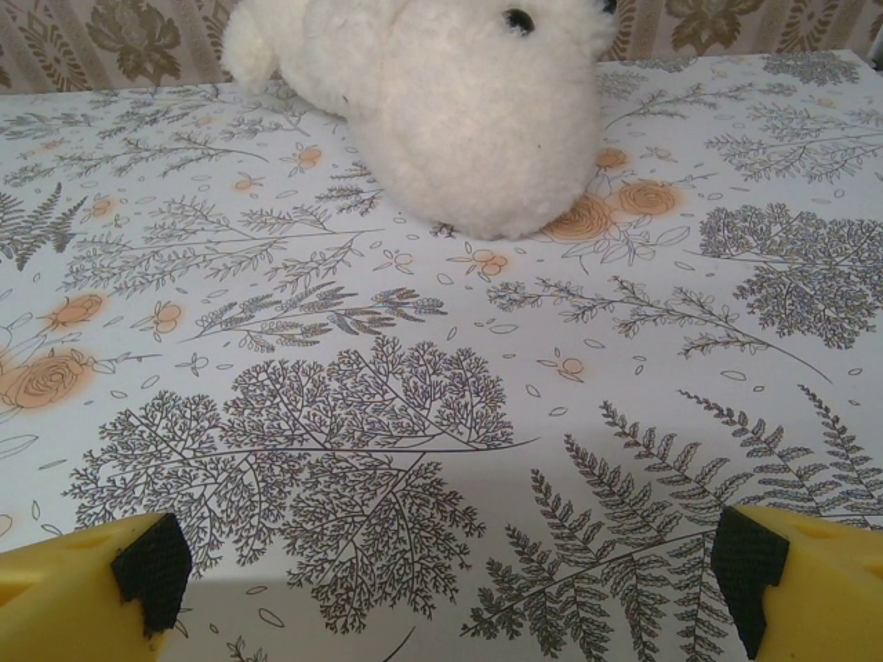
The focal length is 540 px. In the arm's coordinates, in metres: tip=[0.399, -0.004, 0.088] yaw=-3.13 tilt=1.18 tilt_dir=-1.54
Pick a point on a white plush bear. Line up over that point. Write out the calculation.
White plush bear: at (467, 99)
Going straight down, the gripper lands at: (467, 641)
Gap right in the image ~ 0.009 m
Gap up in the image ~ 0.159 m
Image right, in the arm's axes = (cos(yaw), sin(yaw)) = (cos(-3.13), sin(-3.13)) = (-1.000, -0.012)
Image up, in the arm's axes = (-sin(yaw), cos(yaw)) = (0.012, -1.000)
Move = gap right * image right + gap up * image up = 0.009 * (-1.000, -0.012) + 0.159 * (0.012, -1.000) = (-0.007, -0.159) m
Goal = tip + move = (0.399, -0.004) + (-0.007, -0.159) = (0.392, -0.163) m
Length of the move = sqrt((-0.007)**2 + (-0.159)**2) = 0.159 m
Lined up to begin with (within 0.02 m)? 0.159 >= 0.02, so no
